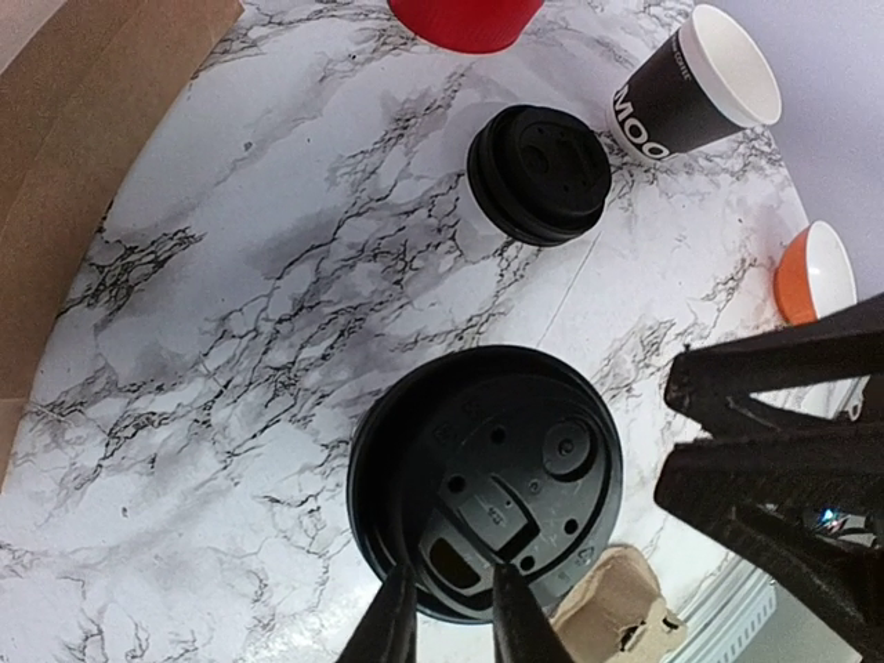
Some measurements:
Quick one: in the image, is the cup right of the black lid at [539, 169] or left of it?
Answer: right
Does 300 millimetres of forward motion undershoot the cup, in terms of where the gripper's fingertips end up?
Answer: no
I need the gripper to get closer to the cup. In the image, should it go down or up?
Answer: up
